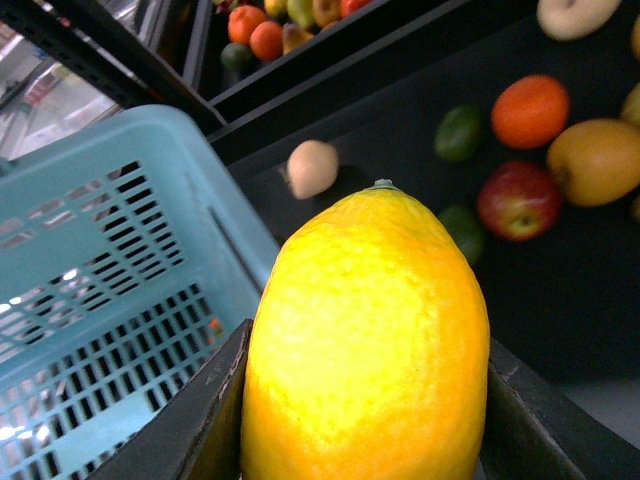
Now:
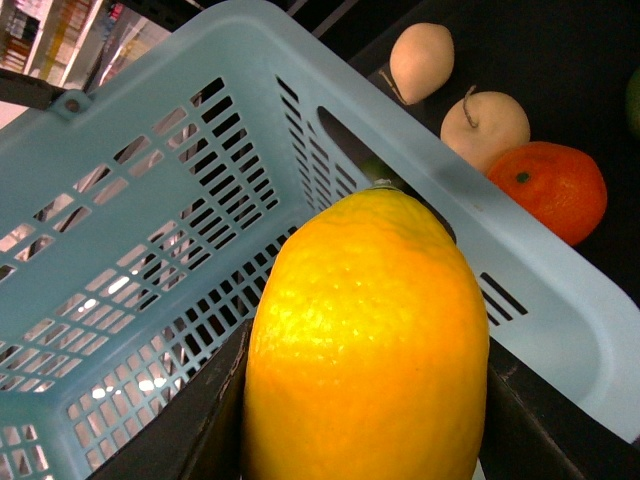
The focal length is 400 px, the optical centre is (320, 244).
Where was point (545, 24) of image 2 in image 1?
[401, 160]
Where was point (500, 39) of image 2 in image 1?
[372, 163]
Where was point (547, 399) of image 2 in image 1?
on the gripper
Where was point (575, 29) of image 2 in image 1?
[418, 170]
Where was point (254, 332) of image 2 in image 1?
on the gripper
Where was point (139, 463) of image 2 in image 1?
on the gripper
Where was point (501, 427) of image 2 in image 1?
on the gripper
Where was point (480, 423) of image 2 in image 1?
on the gripper
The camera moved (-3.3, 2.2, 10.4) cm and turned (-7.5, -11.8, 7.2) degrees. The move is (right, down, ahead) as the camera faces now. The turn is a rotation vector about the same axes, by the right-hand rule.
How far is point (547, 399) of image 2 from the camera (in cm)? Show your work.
In image 1: it moves with the camera, so can't triangulate
Estimated depth: about 6.8 cm
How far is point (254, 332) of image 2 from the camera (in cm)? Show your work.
In image 1: it moves with the camera, so can't triangulate
Estimated depth: about 8.0 cm
